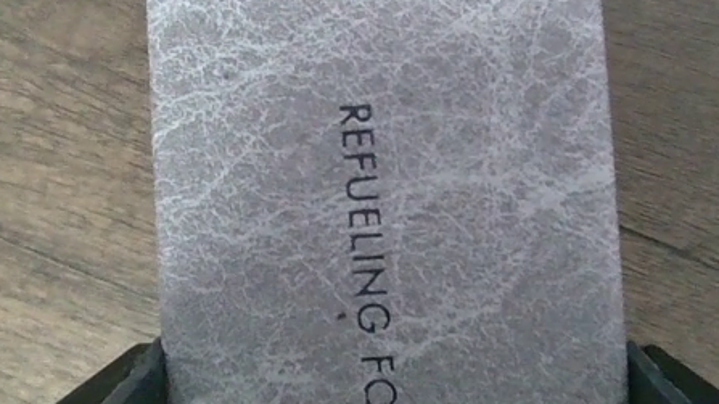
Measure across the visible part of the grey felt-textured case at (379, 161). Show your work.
True size ≈ 6.3 cm
Endpoints: (156, 173), (609, 150)
Size in pixels = √((609 - 156)² + (173 - 150)²) = 454 px
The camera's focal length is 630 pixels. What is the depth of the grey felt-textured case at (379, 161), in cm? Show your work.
Depth = focal length × true size / size in pixels = 630 × 6.3 / 454 = 8.7 cm
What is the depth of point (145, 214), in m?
0.124
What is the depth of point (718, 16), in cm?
12.0
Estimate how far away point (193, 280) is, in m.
0.088
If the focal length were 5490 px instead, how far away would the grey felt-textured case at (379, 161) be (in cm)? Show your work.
Depth = focal length × true size / size in pixels = 5490 × 6.3 / 454 = 76.2 cm
